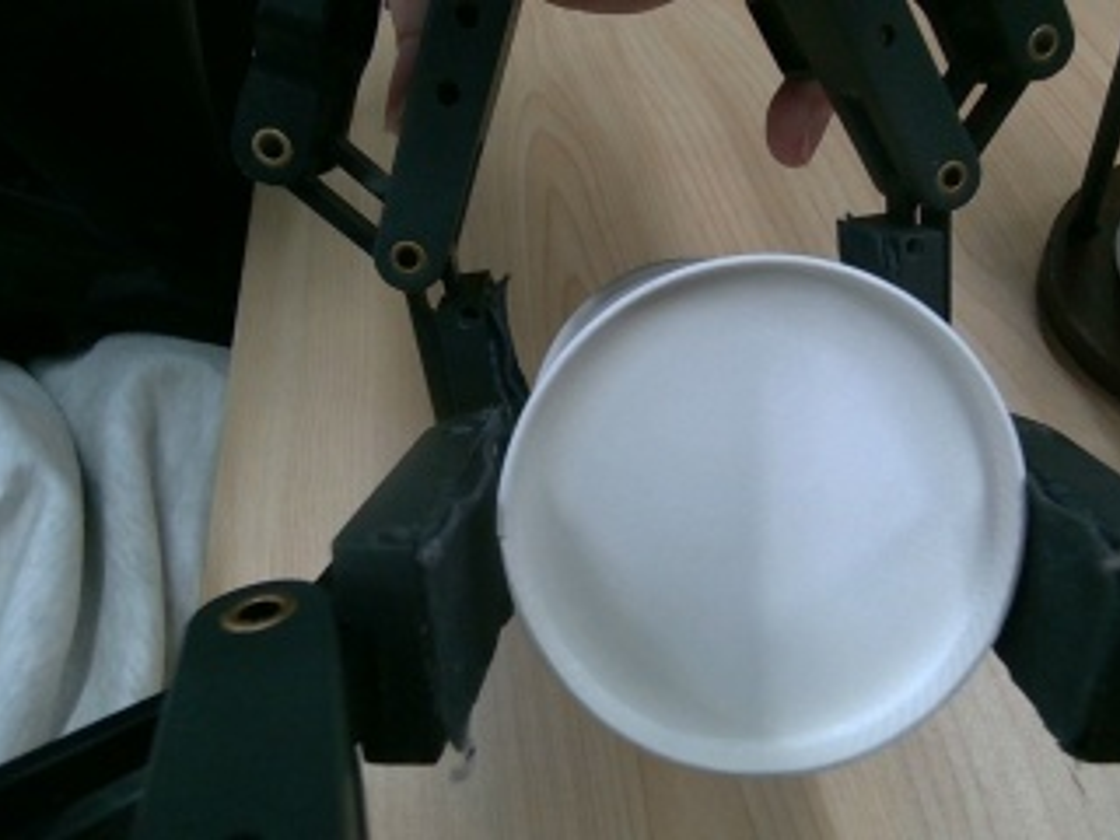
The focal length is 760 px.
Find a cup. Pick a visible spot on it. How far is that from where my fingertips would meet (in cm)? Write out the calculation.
Where the fingertips would meet: at (730, 463), depth ≈ 11.2 cm
Cup: at (764, 509), depth ≈ 8.2 cm
Ahead = object depth - fingertip depth = 8.2 - 11.2 = -3.0 cm
Right of the fingertips ≈ 0.1 cm
Down from the fingertips ≈ 0.3 cm
Total distance = sqrt(ahead^2 + right^2 + down^2) = sqrt((-3.0)^2 + 0.1^2 + 0.3^2) = 3.0 cm
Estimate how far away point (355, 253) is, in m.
0.293
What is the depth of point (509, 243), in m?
0.282
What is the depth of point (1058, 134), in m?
0.268
